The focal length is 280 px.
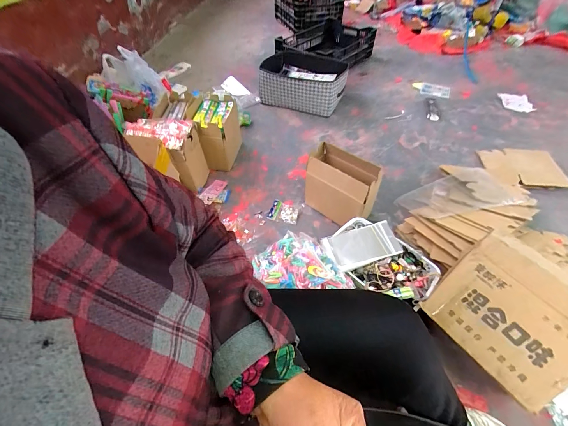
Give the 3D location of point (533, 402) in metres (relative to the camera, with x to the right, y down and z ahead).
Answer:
(0.491, 0.374, 0.553)

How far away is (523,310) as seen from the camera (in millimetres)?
602

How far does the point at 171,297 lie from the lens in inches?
8.47

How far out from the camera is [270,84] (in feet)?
4.445

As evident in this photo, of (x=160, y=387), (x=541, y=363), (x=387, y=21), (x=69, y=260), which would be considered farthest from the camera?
(x=387, y=21)

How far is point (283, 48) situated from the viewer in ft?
5.866

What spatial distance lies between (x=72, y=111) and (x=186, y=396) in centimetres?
20.9

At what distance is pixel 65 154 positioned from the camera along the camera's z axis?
6.50 inches

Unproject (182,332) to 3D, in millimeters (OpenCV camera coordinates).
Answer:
(-79, 93, 219)

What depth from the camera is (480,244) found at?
0.664 meters

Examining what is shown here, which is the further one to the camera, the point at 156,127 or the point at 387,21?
the point at 387,21

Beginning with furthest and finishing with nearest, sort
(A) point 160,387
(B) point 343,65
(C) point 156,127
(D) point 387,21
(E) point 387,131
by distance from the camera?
(D) point 387,21 > (B) point 343,65 > (E) point 387,131 > (C) point 156,127 > (A) point 160,387

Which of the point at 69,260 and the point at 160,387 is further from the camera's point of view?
the point at 160,387

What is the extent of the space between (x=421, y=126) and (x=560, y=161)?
0.624 m

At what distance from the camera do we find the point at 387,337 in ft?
1.272

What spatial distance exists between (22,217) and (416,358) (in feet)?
1.442

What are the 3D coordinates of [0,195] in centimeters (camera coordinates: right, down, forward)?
(-13.9, -0.9, 13.8)

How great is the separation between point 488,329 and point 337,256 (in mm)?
369

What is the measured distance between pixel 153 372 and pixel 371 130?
136.7cm

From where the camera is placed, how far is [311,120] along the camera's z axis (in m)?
1.418

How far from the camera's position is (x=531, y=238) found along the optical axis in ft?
2.944

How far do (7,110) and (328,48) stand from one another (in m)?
1.928
